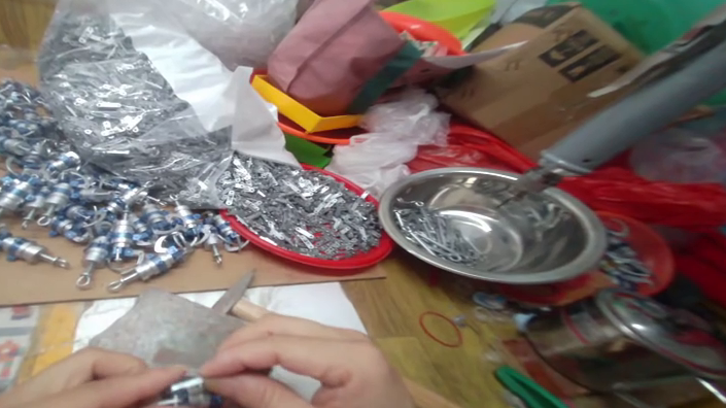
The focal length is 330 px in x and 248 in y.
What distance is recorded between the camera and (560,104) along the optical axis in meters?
0.503

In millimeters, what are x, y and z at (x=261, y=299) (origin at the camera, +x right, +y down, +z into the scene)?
(-92, 119, 296)

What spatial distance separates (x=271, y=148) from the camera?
16.48 inches

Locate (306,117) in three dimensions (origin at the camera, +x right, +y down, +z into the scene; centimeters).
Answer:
(-7.6, -15.9, 45.1)

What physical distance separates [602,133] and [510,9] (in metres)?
0.644

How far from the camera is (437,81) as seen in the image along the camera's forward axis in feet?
1.767

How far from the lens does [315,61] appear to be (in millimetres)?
415

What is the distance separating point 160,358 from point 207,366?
5.7 centimetres

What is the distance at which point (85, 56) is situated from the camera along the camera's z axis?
26.3 cm

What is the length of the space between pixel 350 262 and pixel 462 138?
1.070ft

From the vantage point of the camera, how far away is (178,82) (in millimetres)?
322

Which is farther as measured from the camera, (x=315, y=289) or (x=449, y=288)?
(x=449, y=288)

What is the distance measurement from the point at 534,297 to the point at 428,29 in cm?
45.0

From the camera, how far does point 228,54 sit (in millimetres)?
460

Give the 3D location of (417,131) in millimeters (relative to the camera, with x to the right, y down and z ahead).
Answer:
(70, -139, 527)

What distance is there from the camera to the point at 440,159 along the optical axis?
1.825 ft

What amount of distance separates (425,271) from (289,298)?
7.50 inches

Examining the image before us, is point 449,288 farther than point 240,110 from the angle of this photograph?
Yes

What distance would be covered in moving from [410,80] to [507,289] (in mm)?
373

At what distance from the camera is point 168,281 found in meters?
0.256
